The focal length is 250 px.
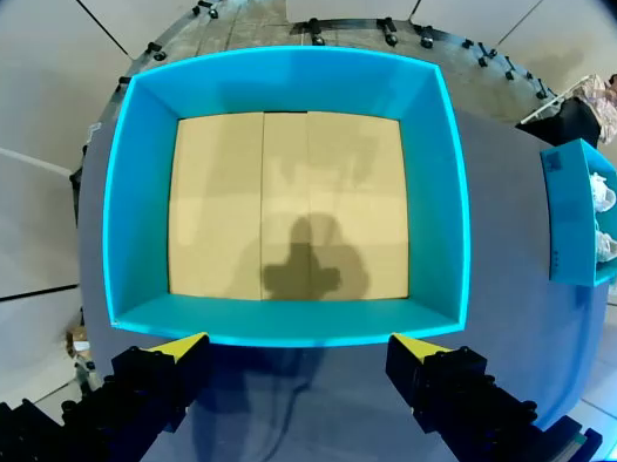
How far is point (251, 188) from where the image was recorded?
340 mm

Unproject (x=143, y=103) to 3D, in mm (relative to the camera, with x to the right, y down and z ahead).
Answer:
(-208, -167, 236)

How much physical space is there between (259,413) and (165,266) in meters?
0.283

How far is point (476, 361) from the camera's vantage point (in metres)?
0.060

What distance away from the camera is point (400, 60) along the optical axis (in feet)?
0.713

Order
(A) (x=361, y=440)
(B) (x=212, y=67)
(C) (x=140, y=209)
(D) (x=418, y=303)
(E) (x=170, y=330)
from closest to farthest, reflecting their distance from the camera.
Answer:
1. (E) (x=170, y=330)
2. (B) (x=212, y=67)
3. (C) (x=140, y=209)
4. (D) (x=418, y=303)
5. (A) (x=361, y=440)

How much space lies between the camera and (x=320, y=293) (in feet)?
1.098

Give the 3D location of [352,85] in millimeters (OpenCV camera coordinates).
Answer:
(57, -188, 276)

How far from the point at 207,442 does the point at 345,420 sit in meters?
0.271

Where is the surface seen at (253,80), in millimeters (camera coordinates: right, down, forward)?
(-66, -190, 265)

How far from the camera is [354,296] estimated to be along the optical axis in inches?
13.21

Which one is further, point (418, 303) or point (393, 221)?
point (393, 221)

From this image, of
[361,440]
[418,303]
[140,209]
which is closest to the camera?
[140,209]

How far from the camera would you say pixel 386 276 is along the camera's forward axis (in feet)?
1.112

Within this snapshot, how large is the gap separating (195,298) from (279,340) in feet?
0.589

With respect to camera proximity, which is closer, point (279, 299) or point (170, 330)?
point (170, 330)

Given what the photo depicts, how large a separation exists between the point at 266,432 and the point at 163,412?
0.399 metres

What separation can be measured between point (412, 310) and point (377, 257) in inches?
3.72

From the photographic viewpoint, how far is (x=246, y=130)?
1.126ft

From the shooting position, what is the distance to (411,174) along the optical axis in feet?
1.089

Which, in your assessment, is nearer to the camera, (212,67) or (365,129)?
(212,67)

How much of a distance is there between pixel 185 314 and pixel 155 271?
0.328 feet

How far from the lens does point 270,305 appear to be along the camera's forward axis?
30.5 cm
